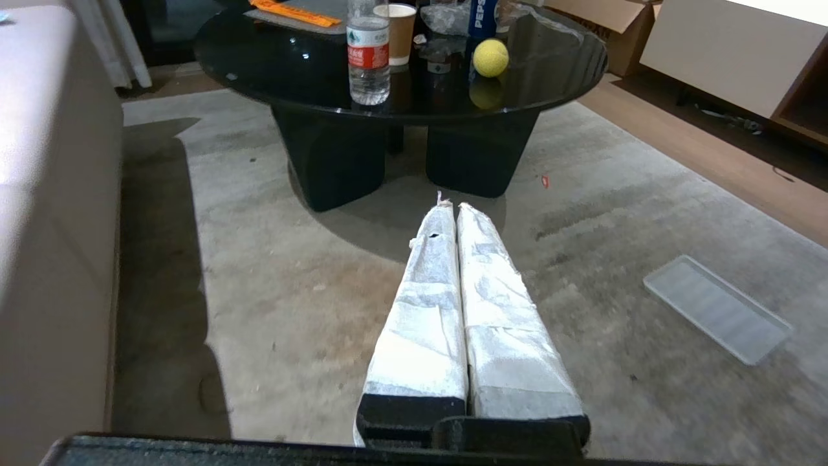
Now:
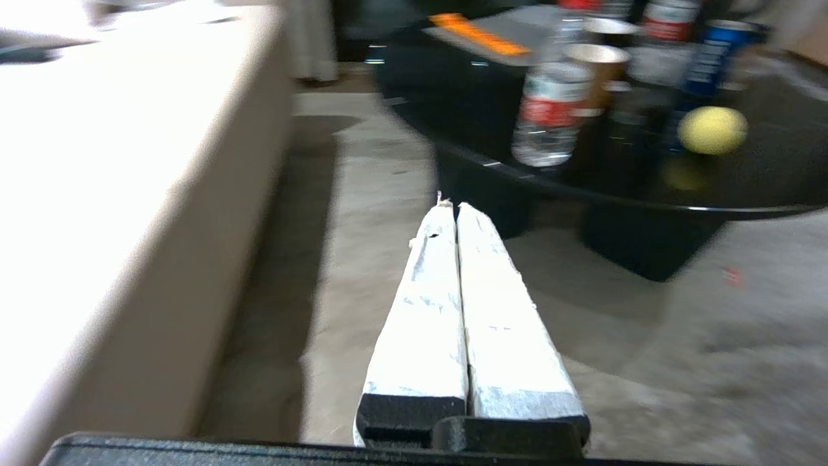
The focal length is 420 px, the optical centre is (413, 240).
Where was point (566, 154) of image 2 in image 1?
[389, 90]
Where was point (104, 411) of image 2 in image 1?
[24, 387]
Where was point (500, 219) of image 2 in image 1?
[358, 176]
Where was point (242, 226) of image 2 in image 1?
[104, 228]
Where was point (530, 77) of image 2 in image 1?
[350, 43]
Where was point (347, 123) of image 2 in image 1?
[183, 125]
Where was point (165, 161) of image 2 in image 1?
out of view
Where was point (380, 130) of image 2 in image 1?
[219, 126]
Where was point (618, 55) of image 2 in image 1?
[411, 10]
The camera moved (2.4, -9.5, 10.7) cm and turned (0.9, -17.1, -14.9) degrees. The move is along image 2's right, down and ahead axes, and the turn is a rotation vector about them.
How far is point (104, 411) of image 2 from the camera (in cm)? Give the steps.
Match in image 1: (24, 387)
Lens distortion: small
With the camera's turn undone = (24, 387) rotated by (-0.9, 17.1, 14.9) degrees = (190, 294)
Shift in y = 294 - 411 = -117 px
Pixels from centre = 294 - 240 = 54 px
Depth = (focal length · move down - pixels from centre · move ahead) / shift = (420 · (-9.5) - 54 · 10.7) / (-117) = (-3990 - 577.8) / (-117) = -4567.8 / (-117) = 39.0 cm
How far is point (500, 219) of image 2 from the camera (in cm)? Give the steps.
Match in image 1: (358, 176)
Lens distortion: small
With the camera's turn undone = (358, 176) rotated by (-0.9, 17.1, 14.9) degrees = (501, 186)
Shift in y = 186 - 219 = -33 px
Pixels from centre = 186 - 240 = -54 px
Depth = (focal length · move down - pixels from centre · move ahead) / shift = (420 · (-9.5) - (-54) · 10.7) / (-33) = (-3990 - (-577.8)) / (-33) = -3412.2 / (-33) = 103.4 cm
